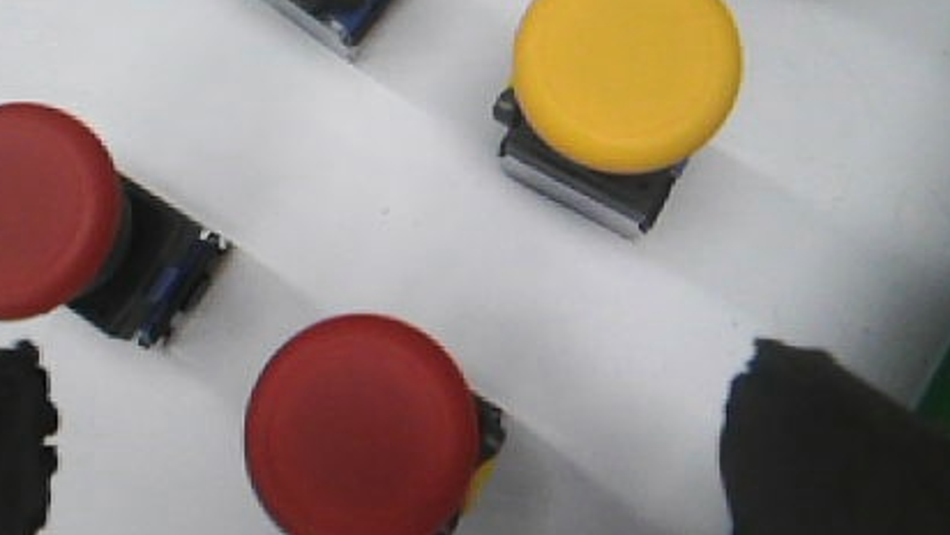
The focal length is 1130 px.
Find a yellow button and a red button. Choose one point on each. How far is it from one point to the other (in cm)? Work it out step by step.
Yellow button: pixel (628, 51), depth ≈ 21.1 cm
Red button: pixel (12, 194), depth ≈ 20.6 cm
Gap in the image plane ≈ 11.6 cm
Depth gap = 21.1 − 20.6 = 0.5 cm
Total distance = √(gap in the image plane² + depth gap²) = √(11.6² + 0.5²) = 11.6 cm
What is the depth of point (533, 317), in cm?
26.5
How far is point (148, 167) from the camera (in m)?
0.28
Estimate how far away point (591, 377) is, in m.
0.26
